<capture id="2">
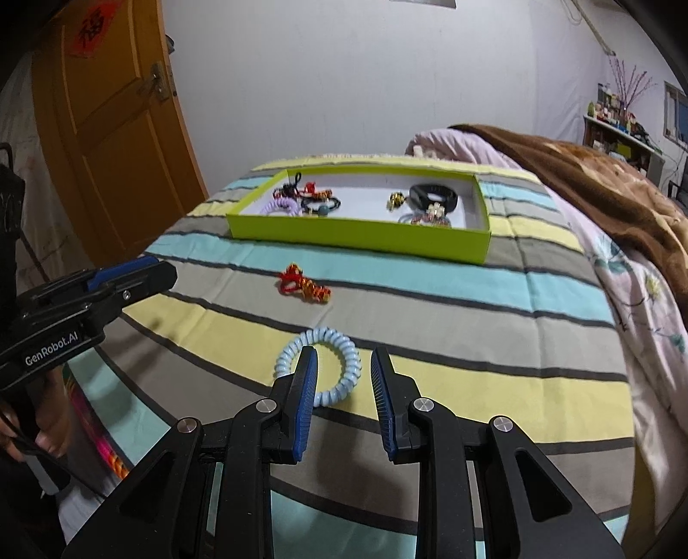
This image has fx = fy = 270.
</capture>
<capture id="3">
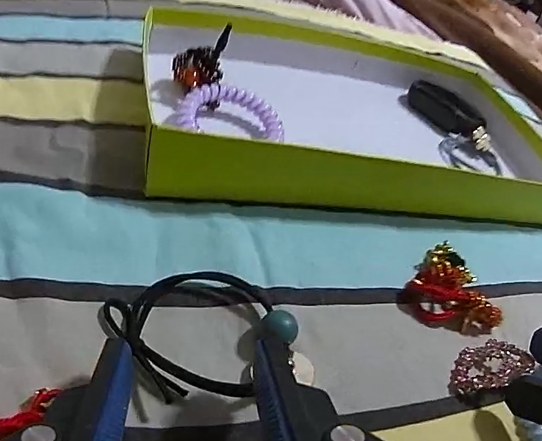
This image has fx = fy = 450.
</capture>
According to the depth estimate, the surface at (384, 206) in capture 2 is 30.4cm from the camera.
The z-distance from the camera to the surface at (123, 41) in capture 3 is 28.7cm.
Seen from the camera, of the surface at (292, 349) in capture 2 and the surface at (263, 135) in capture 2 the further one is the surface at (263, 135) in capture 2.
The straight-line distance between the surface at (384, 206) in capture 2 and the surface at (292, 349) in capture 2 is 21.1cm.
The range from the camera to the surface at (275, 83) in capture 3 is 28.8cm.
